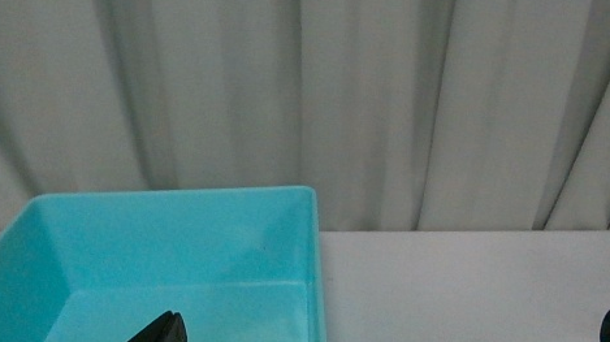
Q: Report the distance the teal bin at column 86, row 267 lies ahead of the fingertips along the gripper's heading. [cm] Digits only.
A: 30.2
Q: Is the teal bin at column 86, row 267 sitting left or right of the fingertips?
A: left
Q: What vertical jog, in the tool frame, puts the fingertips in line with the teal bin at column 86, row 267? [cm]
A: down 21.3
